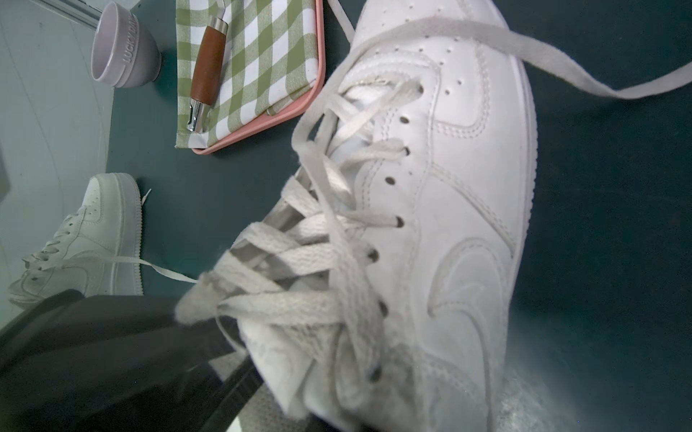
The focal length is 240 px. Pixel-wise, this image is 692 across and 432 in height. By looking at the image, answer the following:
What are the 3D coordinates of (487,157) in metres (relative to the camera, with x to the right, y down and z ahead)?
(0.054, -0.020, 0.095)

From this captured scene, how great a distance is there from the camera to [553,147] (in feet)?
0.44

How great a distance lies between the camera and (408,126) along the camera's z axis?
0.311 feet

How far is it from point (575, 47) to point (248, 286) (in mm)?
198

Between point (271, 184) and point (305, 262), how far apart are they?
0.594 ft

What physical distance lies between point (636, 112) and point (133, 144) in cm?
65.1

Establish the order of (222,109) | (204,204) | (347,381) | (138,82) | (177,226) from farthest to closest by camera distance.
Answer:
(138,82) > (177,226) > (204,204) > (222,109) > (347,381)

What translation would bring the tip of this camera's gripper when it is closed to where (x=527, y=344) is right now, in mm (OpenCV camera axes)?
(97, 16, 37)

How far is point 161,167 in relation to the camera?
0.39 meters

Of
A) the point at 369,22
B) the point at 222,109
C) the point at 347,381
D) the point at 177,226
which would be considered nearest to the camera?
the point at 347,381

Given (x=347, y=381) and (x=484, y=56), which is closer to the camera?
(x=347, y=381)

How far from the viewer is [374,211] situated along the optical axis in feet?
0.28

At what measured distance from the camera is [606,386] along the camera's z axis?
116 mm

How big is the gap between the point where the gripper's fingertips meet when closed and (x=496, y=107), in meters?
0.11

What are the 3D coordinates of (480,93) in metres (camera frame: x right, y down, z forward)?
(0.054, -0.046, 0.099)

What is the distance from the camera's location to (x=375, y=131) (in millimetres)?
97

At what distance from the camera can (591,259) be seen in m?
0.12

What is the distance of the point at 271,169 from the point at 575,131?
0.23 m

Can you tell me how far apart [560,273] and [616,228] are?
0.03 m

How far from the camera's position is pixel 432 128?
0.09m

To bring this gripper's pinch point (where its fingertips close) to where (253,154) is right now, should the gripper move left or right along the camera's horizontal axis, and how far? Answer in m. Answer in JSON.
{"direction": "left", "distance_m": 0.106}

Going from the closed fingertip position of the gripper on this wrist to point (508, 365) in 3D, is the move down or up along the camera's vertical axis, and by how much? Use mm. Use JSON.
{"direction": "down", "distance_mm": 29}

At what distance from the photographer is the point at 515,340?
0.14m

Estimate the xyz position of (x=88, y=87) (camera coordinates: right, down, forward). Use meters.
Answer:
(-0.569, -0.255, 0.528)

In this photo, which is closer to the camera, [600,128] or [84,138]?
[600,128]

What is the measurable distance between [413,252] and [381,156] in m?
0.04
